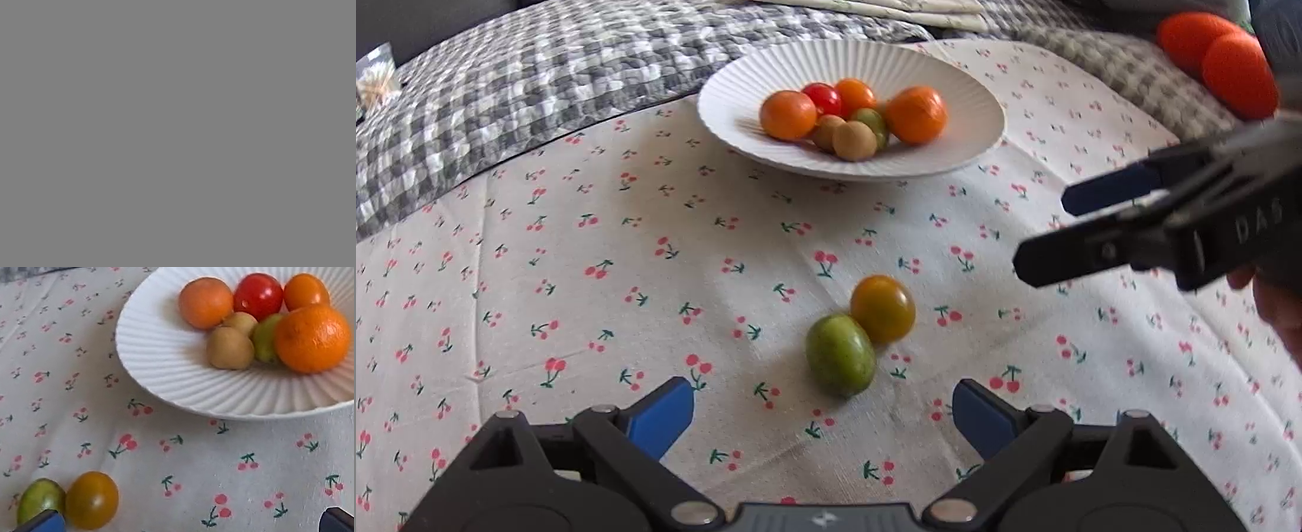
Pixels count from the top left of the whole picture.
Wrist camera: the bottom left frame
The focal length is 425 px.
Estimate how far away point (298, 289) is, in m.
0.268
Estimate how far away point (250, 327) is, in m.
0.262
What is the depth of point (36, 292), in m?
0.453
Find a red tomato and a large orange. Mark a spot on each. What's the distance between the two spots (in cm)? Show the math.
Red tomato: pixel (258, 292), depth ≈ 27.3 cm
Large orange: pixel (312, 339), depth ≈ 21.4 cm
Offset in the image plane ≈ 4.5 cm
Depth offset = 27.3 - 21.4 = 5.9 cm
Total distance = √(offset in the image plane² + depth offset²) = √(4.5² + 5.9²) = 7.4 cm
